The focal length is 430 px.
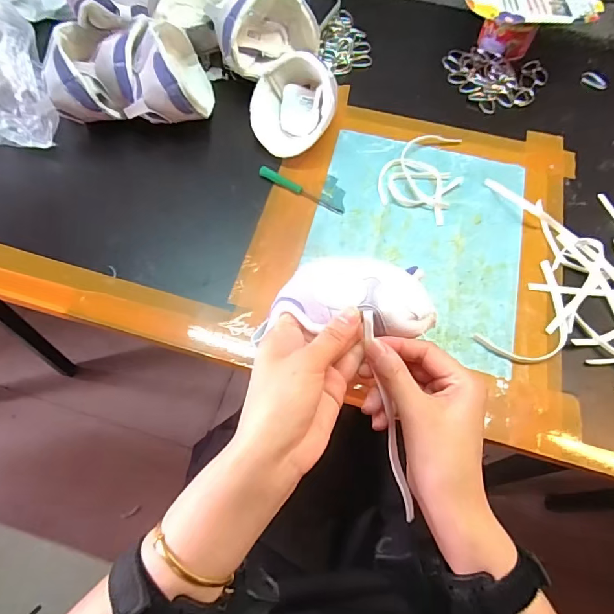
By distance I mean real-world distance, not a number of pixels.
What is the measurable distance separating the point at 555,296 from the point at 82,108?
506mm

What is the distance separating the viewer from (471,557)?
0.26m

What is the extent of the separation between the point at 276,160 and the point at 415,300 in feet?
0.81

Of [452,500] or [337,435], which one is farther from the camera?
[337,435]

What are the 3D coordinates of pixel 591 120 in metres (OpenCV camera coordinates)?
(0.337, -0.221, 0.513)

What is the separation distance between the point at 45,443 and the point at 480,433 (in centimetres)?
108.6

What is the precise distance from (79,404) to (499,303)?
1.04 metres

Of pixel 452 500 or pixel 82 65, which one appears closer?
pixel 452 500

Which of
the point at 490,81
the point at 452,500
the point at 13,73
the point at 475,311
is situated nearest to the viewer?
the point at 452,500

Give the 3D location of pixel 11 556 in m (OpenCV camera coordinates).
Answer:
(-0.646, 0.545, 0.946)

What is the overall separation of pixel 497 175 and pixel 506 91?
0.14 meters

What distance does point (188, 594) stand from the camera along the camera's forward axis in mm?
252

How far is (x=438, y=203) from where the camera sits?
44.6 cm

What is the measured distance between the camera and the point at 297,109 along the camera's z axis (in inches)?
18.88

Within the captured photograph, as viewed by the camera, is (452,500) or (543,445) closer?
(452,500)

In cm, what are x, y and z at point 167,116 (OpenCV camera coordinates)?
(-14.6, -20.0, 45.4)

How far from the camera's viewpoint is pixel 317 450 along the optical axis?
0.905 ft

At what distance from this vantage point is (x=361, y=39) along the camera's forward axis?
0.57 metres

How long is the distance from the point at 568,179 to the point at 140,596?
53.8 centimetres

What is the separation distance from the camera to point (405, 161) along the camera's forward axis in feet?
1.52

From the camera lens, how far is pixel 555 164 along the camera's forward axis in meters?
0.48

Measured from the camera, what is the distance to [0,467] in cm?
100.9

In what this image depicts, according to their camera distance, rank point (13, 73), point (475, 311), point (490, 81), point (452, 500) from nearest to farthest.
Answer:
point (452, 500)
point (475, 311)
point (13, 73)
point (490, 81)
